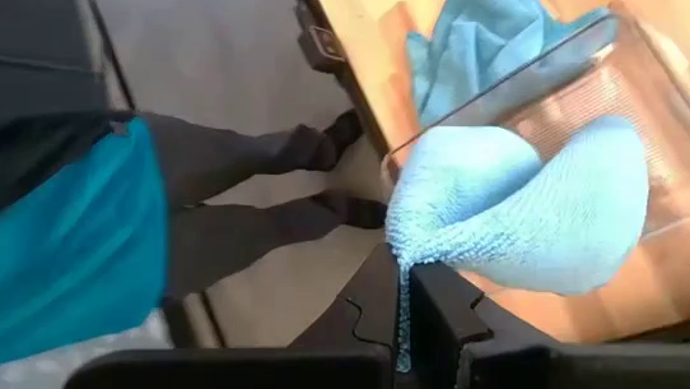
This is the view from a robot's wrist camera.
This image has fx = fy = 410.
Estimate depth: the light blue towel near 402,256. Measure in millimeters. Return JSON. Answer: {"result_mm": 95}
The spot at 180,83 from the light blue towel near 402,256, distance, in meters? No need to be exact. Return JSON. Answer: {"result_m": 2.24}
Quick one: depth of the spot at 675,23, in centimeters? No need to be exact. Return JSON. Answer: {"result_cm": 34}
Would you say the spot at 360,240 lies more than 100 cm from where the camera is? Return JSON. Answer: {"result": true}
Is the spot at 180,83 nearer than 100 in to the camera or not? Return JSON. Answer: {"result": true}
